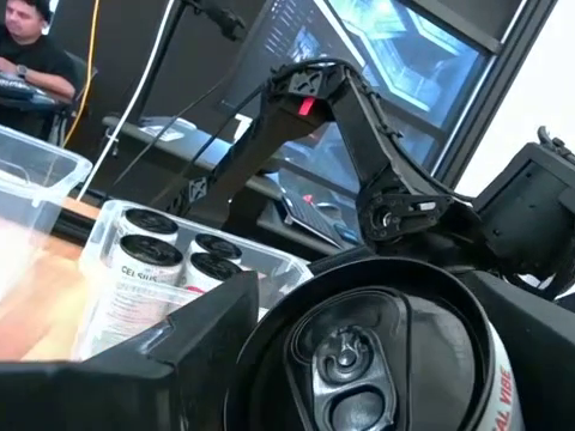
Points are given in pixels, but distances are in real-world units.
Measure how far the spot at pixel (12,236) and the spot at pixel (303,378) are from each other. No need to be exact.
About 44 centimetres apart.

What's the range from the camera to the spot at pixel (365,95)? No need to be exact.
It's 37 centimetres away.

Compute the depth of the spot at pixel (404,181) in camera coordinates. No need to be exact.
Around 29 centimetres.

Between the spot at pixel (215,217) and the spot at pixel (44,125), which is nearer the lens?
That would be the spot at pixel (215,217).

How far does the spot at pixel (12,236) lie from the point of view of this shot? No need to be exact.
Its depth is about 41 centimetres.

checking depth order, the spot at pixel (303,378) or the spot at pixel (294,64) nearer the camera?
The spot at pixel (303,378) is closer to the camera.

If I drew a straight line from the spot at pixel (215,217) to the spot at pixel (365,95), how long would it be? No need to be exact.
Around 32 centimetres, point to point.

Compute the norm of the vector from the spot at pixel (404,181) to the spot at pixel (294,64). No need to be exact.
Around 21 centimetres.

